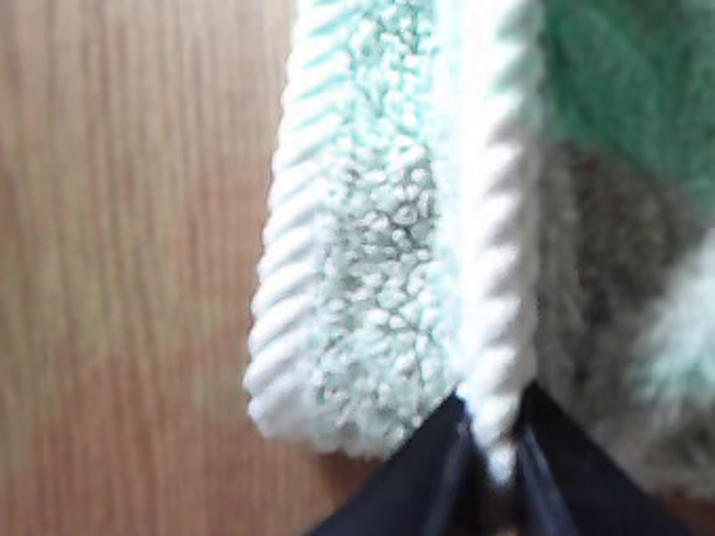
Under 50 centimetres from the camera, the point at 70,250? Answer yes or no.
yes
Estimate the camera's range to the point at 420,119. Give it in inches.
roughly 6.7 inches
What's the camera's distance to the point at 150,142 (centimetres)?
roughly 19.7 centimetres
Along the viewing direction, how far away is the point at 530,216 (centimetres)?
roughly 12.7 centimetres
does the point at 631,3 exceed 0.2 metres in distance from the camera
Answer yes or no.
no
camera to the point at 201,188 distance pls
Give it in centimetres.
roughly 19.1 centimetres
